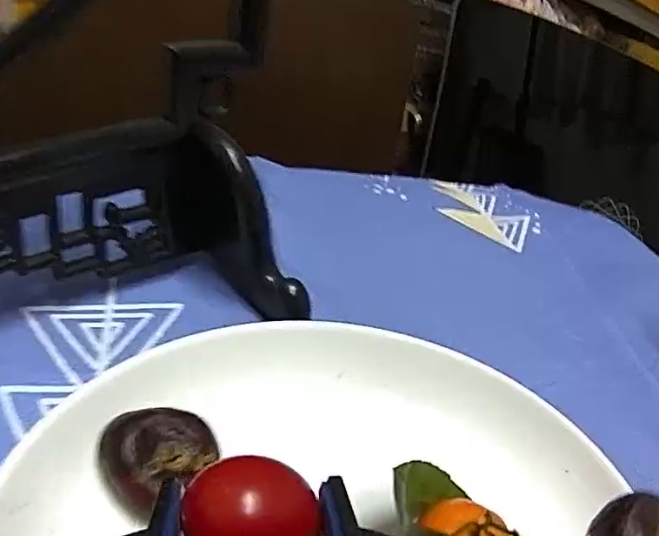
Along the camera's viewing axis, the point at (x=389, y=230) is 398 millimetres out.
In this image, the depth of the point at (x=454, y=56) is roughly 883 millimetres.
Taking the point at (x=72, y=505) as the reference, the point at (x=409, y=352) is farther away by 84 millimetres.
